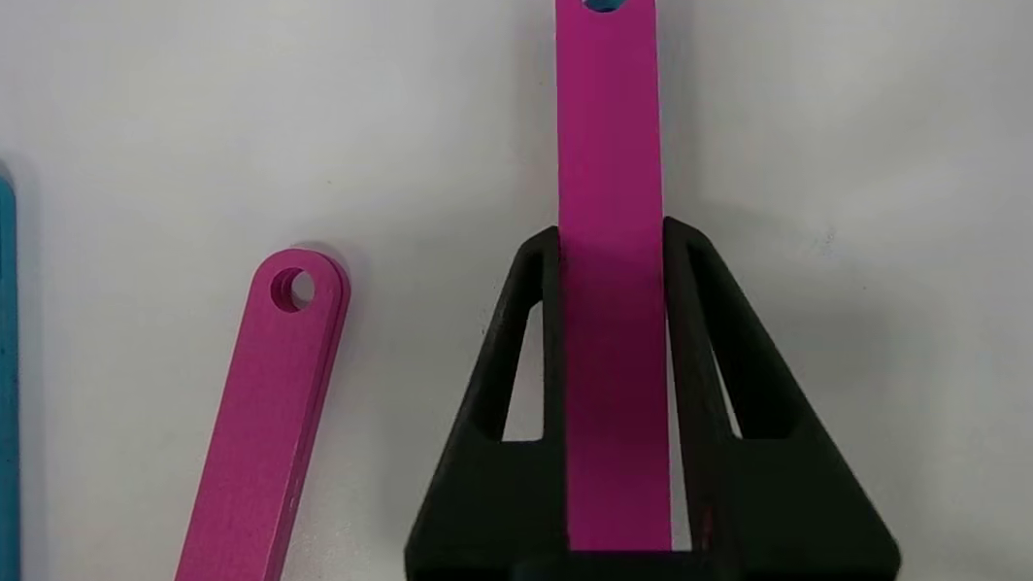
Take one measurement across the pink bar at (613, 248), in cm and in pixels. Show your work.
Actual size ≈ 1.9 cm
Edge pixels: (560, 251), (662, 247)
Apparent size = √((662 − 560)² + (251 − 247)²) = 102 px
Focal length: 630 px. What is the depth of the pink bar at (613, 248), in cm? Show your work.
Depth = focal length × actual size ÷ apparent size = 630 × 1.9 ÷ 102 = 11.7 cm
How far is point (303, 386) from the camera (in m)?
0.125
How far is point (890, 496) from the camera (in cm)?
12.4
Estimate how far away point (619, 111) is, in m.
0.120
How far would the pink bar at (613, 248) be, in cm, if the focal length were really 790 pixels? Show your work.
Depth = focal length × actual size ÷ apparent size = 790 × 1.9 ÷ 102 = 14.7 cm
